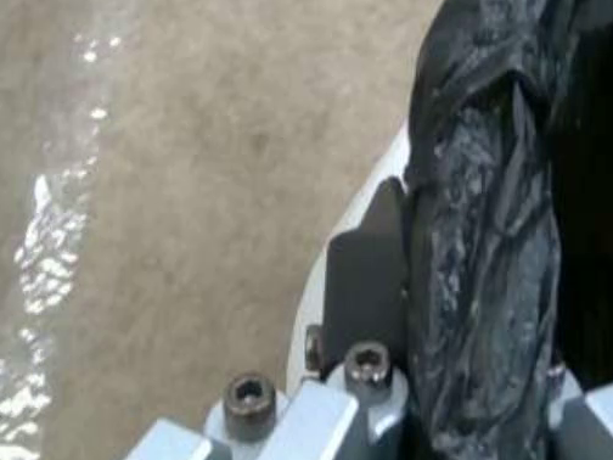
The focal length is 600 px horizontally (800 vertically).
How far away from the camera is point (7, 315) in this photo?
15.97 inches

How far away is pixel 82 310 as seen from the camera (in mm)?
414

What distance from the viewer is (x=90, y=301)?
0.418 meters

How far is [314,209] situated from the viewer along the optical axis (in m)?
0.472

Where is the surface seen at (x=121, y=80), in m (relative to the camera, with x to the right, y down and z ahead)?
(-0.145, -0.089, 0.484)

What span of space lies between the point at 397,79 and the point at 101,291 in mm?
283

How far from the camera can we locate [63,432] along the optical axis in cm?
38.5

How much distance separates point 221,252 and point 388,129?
0.168 m

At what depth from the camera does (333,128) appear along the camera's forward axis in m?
0.503

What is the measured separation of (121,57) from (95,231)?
0.391 ft

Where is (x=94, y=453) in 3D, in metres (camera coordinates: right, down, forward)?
(-0.131, 0.104, 0.384)

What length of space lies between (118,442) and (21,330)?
0.085 m

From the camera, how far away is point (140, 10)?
1.684 feet

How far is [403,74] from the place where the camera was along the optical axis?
0.538 m

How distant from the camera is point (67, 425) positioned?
1.271 ft

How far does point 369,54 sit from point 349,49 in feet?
0.061

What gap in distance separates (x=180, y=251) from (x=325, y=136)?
0.458 ft

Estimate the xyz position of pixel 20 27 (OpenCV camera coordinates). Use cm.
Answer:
(-22.3, -12.0, 48.7)
